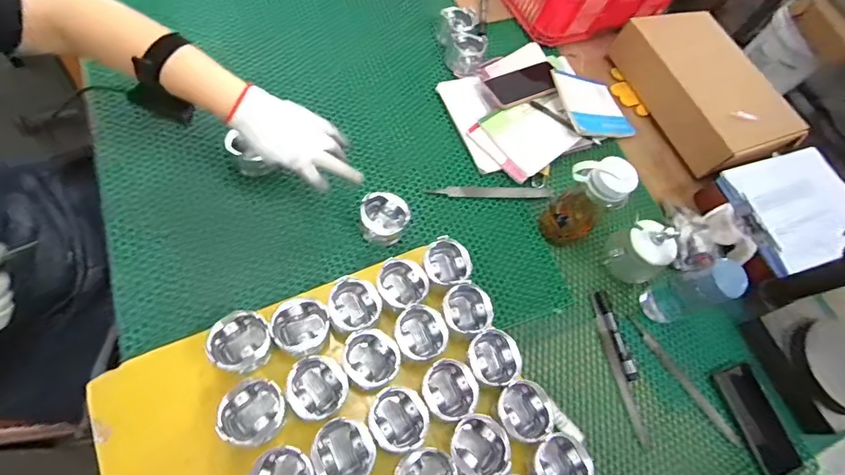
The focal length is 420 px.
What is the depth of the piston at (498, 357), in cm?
56.0
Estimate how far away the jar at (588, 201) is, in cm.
65.1
